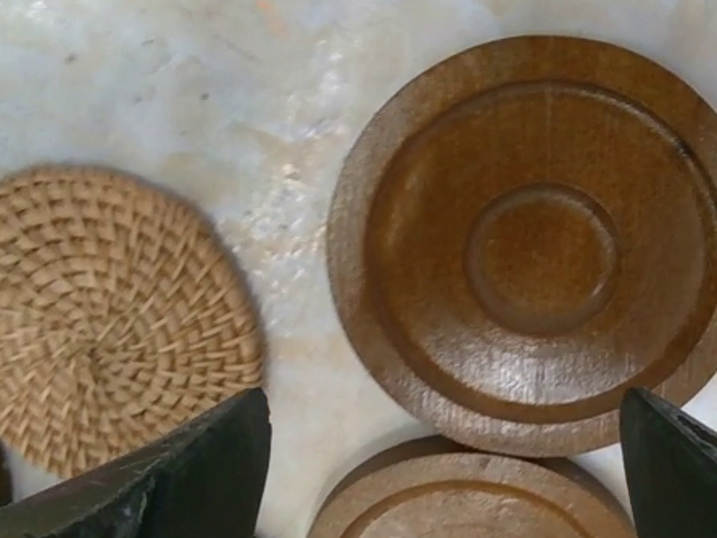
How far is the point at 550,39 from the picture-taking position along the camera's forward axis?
159 millimetres

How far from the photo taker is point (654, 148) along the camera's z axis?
0.160 meters

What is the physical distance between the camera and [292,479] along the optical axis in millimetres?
219

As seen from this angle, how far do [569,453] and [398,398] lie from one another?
50mm

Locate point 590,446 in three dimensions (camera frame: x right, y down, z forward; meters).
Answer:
(0.064, 0.049, 0.183)

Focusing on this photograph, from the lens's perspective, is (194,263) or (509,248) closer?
(509,248)

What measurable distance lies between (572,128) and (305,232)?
0.076 m

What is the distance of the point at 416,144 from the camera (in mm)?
173

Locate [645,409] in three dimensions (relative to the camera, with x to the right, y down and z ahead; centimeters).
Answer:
(5.4, 2.6, 12.4)

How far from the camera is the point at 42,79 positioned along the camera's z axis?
0.199 m

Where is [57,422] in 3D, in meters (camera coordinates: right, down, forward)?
(-0.090, 0.047, 0.224)

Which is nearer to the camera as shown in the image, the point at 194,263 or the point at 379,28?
the point at 379,28

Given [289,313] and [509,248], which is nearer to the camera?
[509,248]

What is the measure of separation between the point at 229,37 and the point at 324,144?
35 millimetres

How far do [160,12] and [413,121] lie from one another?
70mm

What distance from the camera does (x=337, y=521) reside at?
0.679 ft

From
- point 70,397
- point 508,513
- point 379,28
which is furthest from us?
point 70,397

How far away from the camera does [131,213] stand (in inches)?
7.78

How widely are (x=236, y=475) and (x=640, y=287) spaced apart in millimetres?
108

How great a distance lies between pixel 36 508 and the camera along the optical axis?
3.52 inches

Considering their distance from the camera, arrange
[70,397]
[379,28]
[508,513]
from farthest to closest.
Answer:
[70,397], [508,513], [379,28]

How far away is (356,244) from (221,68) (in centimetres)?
5.6

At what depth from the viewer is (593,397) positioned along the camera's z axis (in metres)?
0.180
